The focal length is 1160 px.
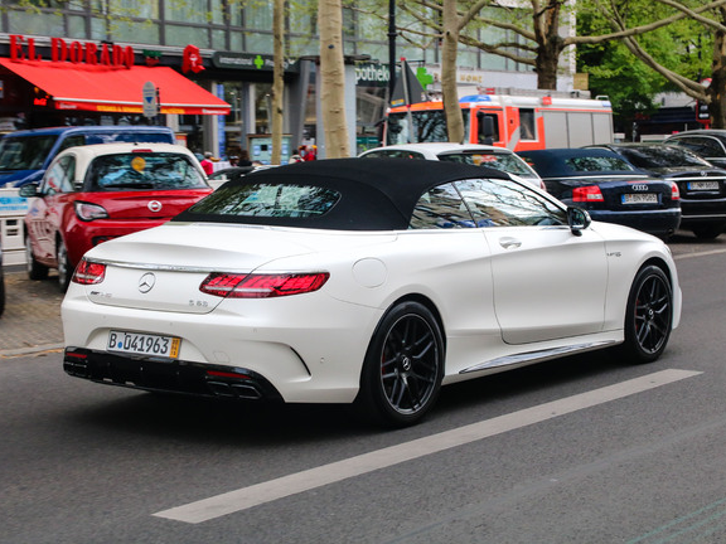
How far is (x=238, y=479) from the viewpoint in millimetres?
5091

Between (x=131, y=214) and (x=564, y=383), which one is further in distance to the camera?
(x=131, y=214)

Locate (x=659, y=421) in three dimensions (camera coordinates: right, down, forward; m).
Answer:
(1.58, 0.80, 6.17)

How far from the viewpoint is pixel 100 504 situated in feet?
15.4

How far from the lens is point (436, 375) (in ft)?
20.3

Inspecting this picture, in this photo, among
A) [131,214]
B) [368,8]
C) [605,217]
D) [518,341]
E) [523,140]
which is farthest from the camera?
[368,8]

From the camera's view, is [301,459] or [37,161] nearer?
[301,459]

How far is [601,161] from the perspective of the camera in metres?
17.0

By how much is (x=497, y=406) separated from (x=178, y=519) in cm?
265

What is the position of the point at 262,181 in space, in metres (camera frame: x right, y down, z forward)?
(-0.58, -0.52, 6.69)

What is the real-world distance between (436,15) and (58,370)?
1208 inches

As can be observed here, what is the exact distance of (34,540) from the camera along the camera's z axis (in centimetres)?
425

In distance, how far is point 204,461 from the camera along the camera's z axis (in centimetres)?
541

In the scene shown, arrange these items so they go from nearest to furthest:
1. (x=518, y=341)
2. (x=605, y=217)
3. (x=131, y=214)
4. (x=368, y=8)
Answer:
(x=518, y=341), (x=131, y=214), (x=605, y=217), (x=368, y=8)

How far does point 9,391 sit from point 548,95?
22716 millimetres

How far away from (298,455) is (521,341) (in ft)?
6.13

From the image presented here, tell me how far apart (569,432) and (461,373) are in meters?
0.73

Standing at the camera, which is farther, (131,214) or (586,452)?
(131,214)

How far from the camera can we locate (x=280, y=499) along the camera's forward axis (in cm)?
477

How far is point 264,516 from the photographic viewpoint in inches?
178

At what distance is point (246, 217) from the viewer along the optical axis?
6.29 m

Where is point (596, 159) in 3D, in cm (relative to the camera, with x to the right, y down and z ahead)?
(345, -167, 1709)

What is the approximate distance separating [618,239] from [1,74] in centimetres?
2521
